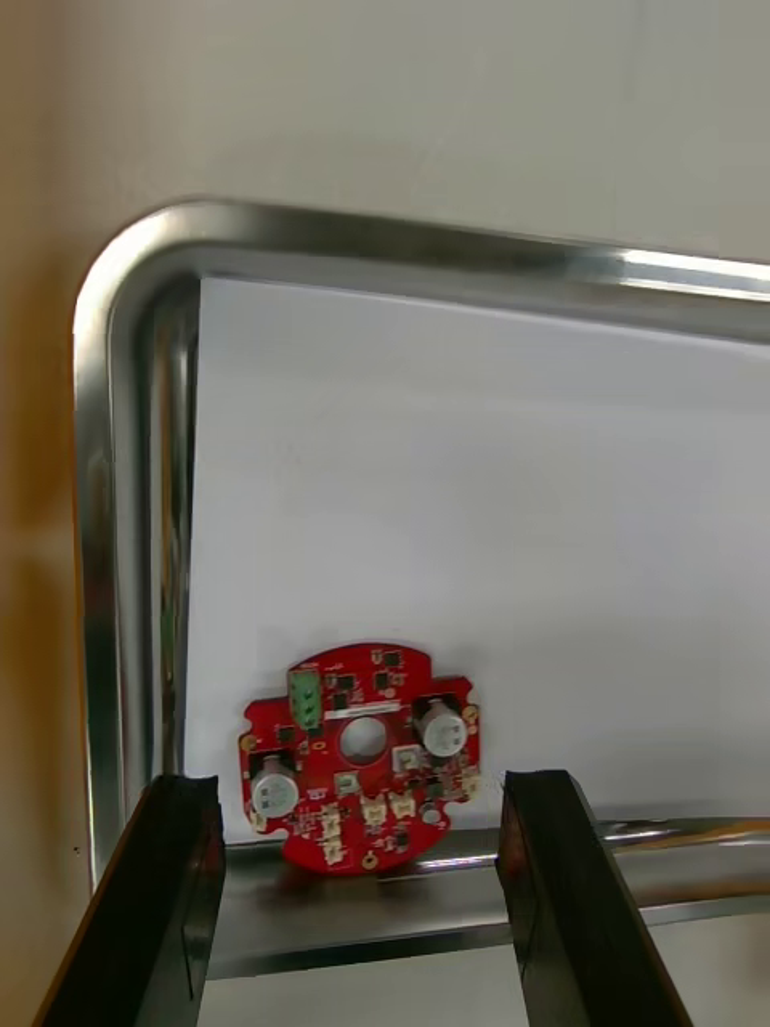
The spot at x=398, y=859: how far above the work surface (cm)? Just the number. 1.5
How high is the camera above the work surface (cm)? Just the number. 21.4
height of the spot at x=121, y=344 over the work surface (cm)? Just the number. 2.7
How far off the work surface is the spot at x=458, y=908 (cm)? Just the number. 2.1
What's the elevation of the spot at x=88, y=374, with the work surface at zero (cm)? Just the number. 3.0
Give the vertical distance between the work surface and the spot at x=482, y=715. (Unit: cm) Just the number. 0.0
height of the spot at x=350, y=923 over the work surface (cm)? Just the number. 2.5
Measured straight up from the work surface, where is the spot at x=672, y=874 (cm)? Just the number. 1.5
